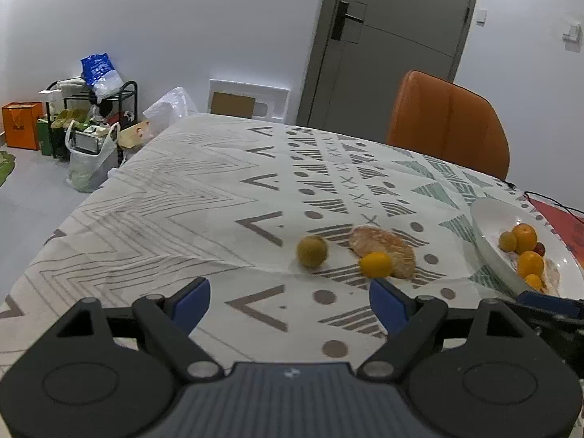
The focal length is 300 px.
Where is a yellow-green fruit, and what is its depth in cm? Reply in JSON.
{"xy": [313, 247], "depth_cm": 24.0}
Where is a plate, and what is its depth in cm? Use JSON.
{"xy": [494, 216], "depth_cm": 35.3}
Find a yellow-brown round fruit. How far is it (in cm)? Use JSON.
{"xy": [507, 242], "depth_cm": 31.1}
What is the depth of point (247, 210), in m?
0.286
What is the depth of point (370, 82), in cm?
157.7
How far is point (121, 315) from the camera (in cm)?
8.4
